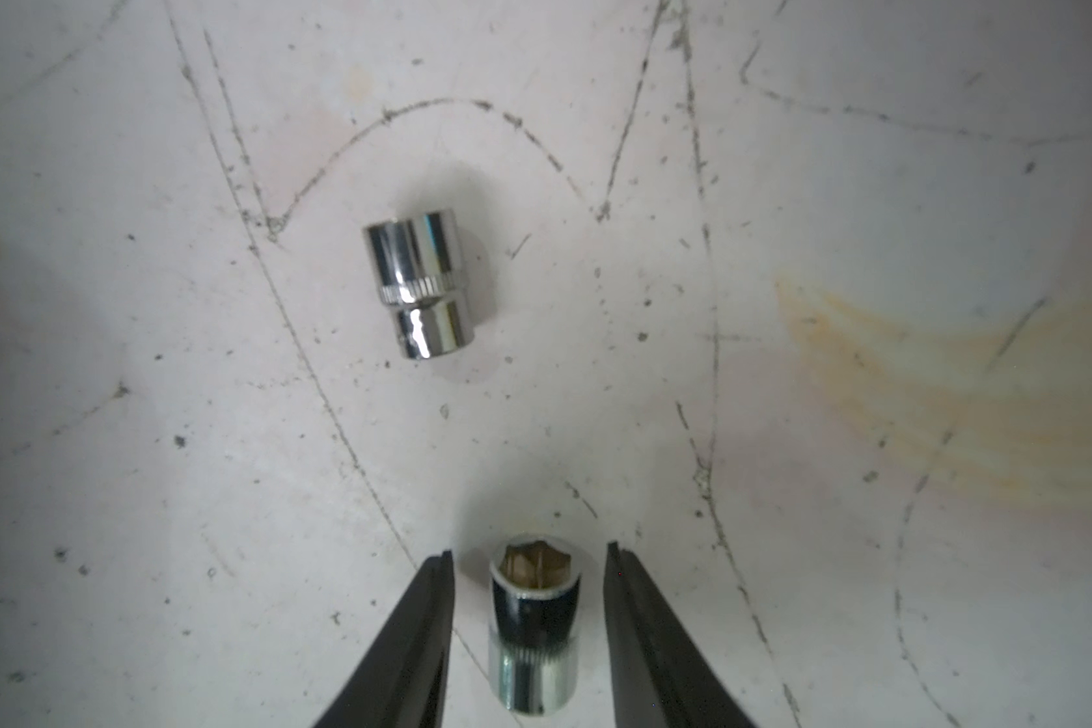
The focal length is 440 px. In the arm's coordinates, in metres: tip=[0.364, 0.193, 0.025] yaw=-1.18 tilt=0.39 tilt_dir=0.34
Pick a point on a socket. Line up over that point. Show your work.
Socket: at (535, 629)
Spot straight below the gripper: (526, 579)
Error right in the image ≈ 0.003 m
Error up in the image ≈ -0.004 m
Image right, in the arm's axes = (cos(yaw), sin(yaw)) = (cos(-1.18), sin(-1.18)) = (0.381, -0.925)
Image up, in the arm's axes = (-sin(yaw), cos(yaw)) = (0.925, 0.381)
Move = error right · image right + error up · image up = 0.003 · (0.381, -0.925) + (-0.004) · (0.925, 0.381) = (-0.003, -0.004) m
Target = tip + move = (0.364, 0.193) + (-0.003, -0.004) = (0.361, 0.189) m
Distance to move = √((-0.003)² + (-0.004)²) = 0.005 m
Lined up before the move (within 0.02 m)? 0.005 < 0.02, so yes
